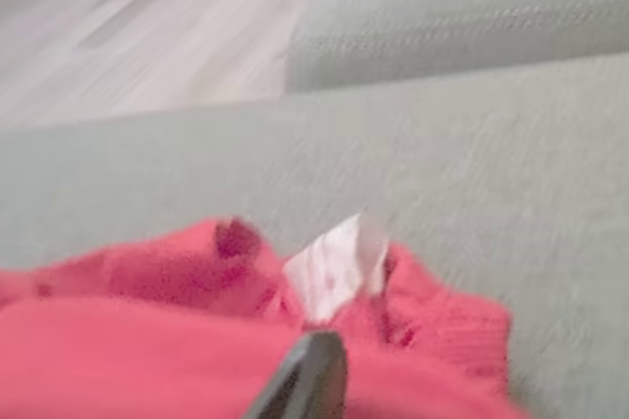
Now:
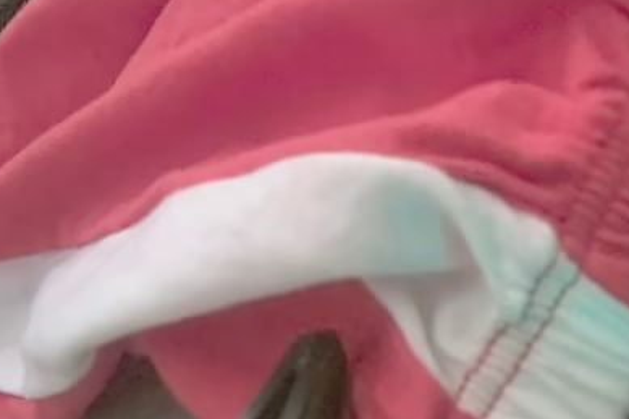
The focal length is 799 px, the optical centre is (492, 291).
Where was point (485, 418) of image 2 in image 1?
out of view
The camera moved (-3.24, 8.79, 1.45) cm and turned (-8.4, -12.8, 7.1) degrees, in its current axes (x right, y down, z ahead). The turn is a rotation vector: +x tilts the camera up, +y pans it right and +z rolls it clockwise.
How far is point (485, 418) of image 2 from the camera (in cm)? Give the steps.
Same point in image 1: out of view, so can't triangulate
Depth by eye ≈ 9.1 cm
